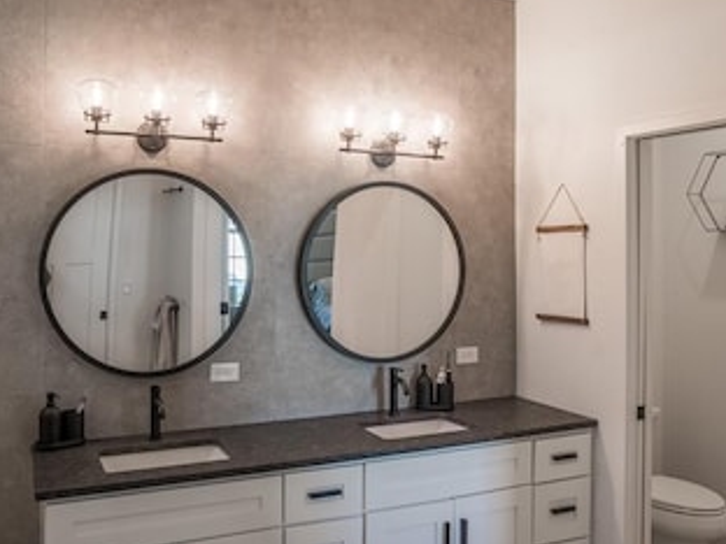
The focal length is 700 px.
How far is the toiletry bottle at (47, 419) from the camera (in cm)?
253.3
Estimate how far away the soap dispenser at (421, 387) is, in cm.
322.9
